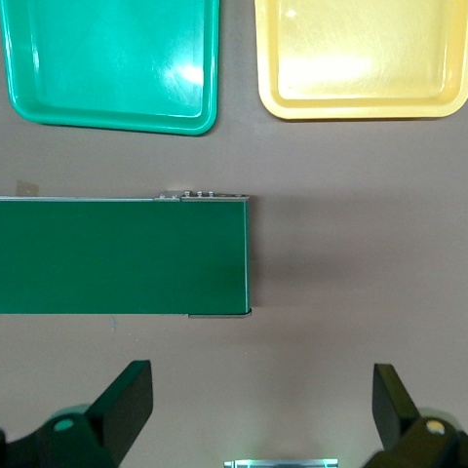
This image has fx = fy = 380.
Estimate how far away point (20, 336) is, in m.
0.573
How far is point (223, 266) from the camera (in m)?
0.481
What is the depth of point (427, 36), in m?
0.472
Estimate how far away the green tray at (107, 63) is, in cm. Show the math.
Real size ≈ 25.1 cm
Edges: (6, 67), (216, 67)
Apparent size = 216 − 6 = 210 px
Distance = focal length × real size ÷ apparent size = 380 × 25.1 ÷ 210 = 45.4 cm
